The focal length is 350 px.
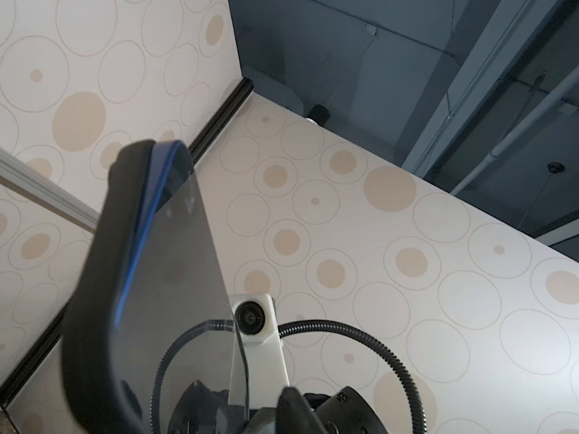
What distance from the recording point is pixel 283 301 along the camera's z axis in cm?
76.8

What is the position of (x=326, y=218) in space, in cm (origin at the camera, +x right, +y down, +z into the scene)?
(7.3, 0.3, 82.6)

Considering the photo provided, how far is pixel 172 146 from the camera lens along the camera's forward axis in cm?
7.9

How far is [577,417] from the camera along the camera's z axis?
71.3 cm

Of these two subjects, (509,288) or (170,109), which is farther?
(509,288)

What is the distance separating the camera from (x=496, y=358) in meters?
0.74

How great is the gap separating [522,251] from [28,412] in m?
1.09

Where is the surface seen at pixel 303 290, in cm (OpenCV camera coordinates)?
(2.2, 14.8, 77.6)

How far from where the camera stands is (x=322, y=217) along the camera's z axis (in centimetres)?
82.6

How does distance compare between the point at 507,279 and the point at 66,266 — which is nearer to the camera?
the point at 66,266

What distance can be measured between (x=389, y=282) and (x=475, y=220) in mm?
212

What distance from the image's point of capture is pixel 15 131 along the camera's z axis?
0.44 m

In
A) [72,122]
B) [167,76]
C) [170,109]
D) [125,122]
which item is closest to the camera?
[72,122]

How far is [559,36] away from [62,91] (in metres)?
2.96

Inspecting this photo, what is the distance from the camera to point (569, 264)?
2.600 feet

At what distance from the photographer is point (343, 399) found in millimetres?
310

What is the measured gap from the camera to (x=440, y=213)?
826 millimetres

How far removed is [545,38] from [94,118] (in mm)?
2924

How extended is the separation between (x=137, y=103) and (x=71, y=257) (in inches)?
13.71

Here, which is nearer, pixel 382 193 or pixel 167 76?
pixel 167 76

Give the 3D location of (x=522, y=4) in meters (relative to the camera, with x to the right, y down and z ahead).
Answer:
(1.180, -1.055, 2.170)

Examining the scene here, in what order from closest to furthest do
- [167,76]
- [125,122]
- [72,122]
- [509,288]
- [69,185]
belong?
[72,122] → [69,185] → [125,122] → [167,76] → [509,288]

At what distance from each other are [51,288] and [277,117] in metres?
0.67
